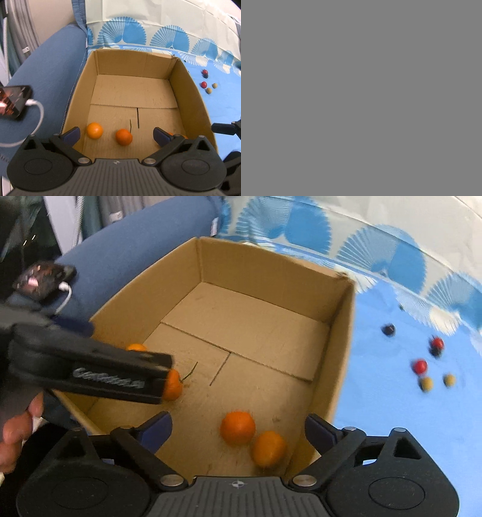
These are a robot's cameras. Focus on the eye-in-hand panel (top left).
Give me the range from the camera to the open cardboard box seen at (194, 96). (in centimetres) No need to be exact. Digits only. 24
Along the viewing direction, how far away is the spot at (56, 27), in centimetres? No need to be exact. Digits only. 61
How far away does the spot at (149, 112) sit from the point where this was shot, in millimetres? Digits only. 308
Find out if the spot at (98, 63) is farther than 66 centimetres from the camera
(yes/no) No
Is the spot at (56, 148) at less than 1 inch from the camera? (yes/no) No
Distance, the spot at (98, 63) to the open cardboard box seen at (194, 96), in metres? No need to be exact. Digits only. 0.31
